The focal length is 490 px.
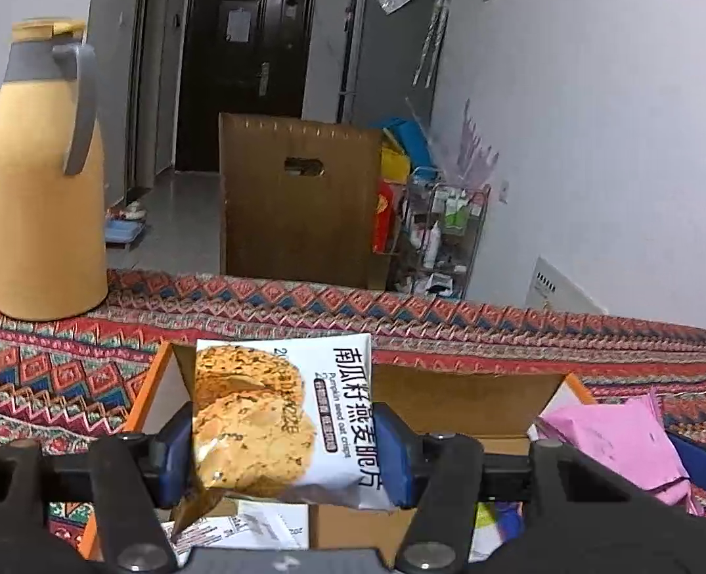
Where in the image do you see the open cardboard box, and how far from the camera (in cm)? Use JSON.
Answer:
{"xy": [465, 400], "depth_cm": 37.9}

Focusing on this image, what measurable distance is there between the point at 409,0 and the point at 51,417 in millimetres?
2978

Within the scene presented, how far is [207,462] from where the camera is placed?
0.397 feet

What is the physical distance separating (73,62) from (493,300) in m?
1.76

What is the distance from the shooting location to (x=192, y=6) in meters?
3.90

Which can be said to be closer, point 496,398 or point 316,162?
point 496,398

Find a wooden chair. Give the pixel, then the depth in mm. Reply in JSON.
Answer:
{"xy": [299, 202], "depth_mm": 1108}

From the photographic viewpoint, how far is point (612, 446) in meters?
0.18

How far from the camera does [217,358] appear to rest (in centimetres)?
14.4

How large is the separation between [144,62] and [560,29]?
3078 mm

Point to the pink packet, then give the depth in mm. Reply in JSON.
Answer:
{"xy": [617, 439], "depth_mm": 186}

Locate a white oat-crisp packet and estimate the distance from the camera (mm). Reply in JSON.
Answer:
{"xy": [282, 419], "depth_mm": 134}

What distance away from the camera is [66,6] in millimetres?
1940

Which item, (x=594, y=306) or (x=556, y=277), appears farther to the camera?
(x=556, y=277)

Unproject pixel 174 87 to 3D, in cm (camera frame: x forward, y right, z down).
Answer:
(404.4, -159.7, -185.7)

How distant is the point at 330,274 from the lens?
1203mm

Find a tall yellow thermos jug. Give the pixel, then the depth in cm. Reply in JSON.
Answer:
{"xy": [45, 175], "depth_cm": 38.8}

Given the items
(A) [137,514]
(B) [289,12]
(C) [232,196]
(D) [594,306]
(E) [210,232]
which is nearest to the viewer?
(A) [137,514]

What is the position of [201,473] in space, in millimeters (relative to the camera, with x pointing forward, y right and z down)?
(119, -39, 49)

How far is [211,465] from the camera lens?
0.12 metres

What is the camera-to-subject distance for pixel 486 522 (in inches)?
10.99
